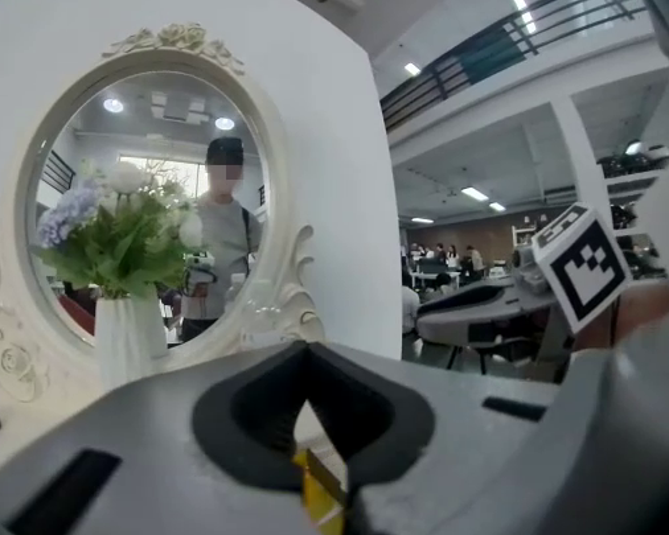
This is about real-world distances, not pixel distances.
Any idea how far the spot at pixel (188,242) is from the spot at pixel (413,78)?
About 3725 mm, straight-line.

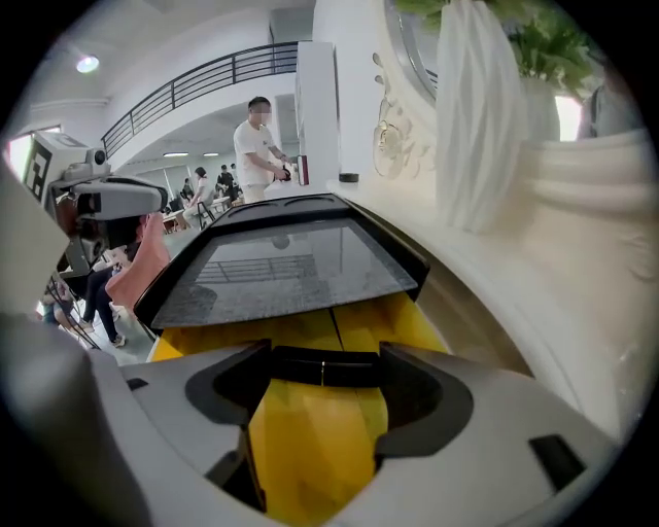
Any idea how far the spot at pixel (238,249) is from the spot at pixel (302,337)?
About 111 mm, straight-line.

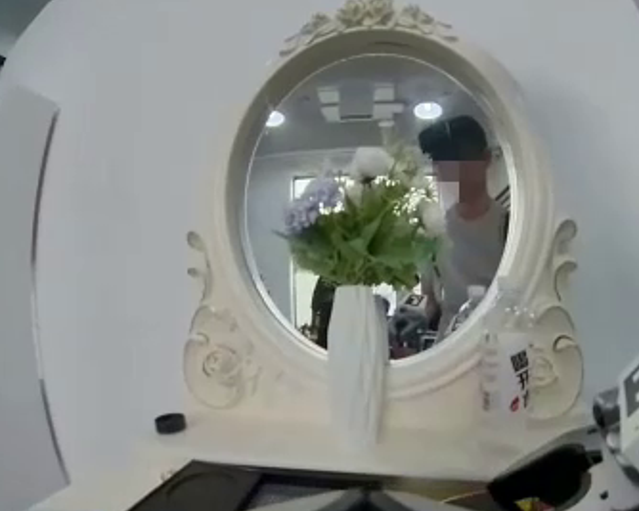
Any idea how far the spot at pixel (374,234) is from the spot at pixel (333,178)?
About 76 mm, straight-line.

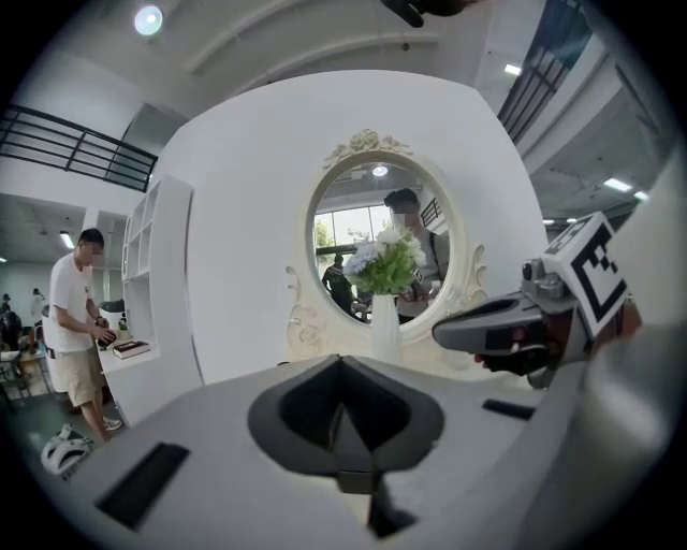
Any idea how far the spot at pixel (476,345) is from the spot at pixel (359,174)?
About 596 mm, straight-line.

